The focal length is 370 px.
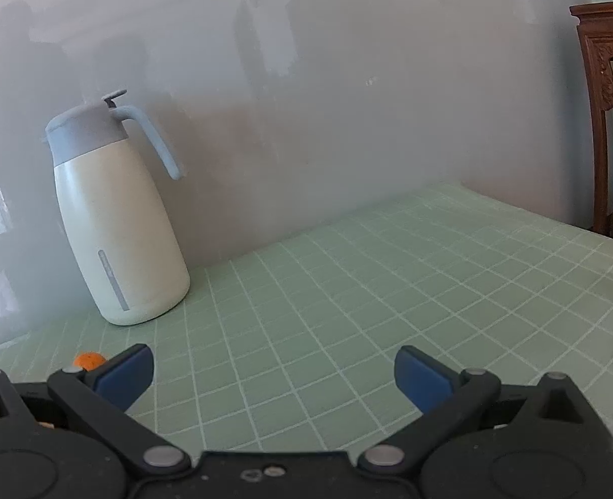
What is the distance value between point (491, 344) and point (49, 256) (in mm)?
553

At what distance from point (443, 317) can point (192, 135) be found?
388 mm

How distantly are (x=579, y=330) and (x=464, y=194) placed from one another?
361mm

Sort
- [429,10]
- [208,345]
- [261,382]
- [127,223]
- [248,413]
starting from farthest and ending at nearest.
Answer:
[429,10]
[127,223]
[208,345]
[261,382]
[248,413]

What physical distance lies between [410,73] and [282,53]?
8.52 inches

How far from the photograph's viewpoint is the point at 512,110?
2.099ft

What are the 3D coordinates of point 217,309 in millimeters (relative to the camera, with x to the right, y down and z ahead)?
(-95, 65, 392)

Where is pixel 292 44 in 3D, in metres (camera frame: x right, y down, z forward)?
(-0.016, -0.297, 0.485)

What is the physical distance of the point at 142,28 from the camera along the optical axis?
0.41 m

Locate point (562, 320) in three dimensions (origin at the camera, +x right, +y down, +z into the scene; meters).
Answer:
(0.198, 0.052, 0.235)

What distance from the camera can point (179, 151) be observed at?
18.80 inches

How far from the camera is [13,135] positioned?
0.39 meters

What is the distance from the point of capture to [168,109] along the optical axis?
18.02 inches

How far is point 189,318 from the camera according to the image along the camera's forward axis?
38.7 cm

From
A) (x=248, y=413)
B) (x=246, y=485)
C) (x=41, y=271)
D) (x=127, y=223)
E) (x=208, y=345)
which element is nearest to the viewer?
(x=246, y=485)

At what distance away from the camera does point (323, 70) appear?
509mm

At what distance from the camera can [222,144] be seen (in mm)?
494

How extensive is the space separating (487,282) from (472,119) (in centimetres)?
42.6

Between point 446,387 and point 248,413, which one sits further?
point 248,413

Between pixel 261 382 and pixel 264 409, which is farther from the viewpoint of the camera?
pixel 261 382

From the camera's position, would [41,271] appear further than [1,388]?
Yes

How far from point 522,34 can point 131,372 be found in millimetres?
882

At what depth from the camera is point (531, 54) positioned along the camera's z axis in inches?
24.61
